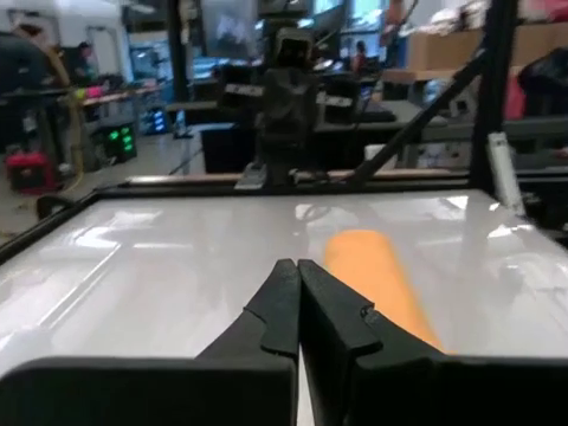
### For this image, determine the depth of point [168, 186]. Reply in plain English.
The depth of point [168, 186] is 0.835 m.

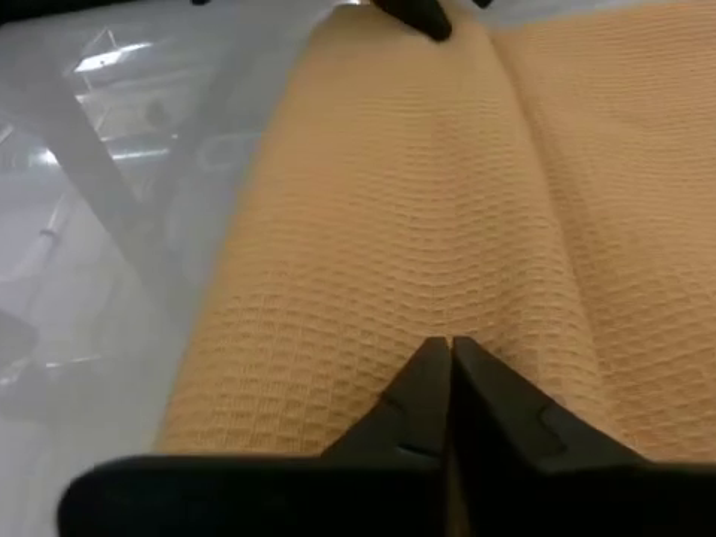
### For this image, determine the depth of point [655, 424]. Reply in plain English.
The depth of point [655, 424] is 0.101 m.

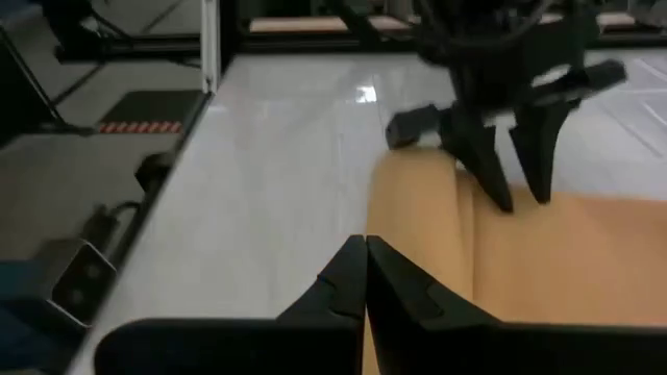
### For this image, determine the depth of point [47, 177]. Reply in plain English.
The depth of point [47, 177] is 1.351 m.

